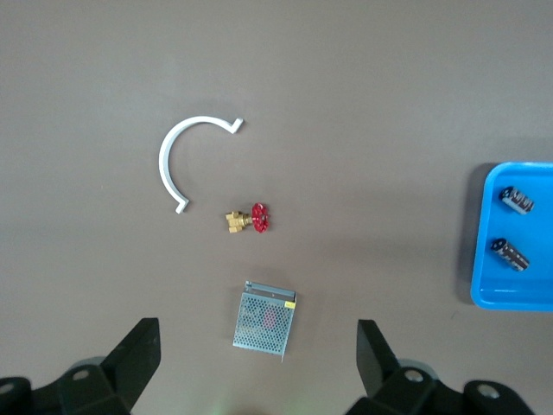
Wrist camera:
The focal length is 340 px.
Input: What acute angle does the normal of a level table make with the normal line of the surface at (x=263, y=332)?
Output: About 2 deg.
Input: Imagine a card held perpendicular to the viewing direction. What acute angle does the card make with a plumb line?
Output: About 80 deg.
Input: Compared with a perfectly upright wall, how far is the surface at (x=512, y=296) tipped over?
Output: About 36 deg.
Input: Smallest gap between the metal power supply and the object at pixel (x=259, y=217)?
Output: About 0.101 metres.
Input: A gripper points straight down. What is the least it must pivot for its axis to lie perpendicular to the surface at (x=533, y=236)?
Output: About 0 deg.
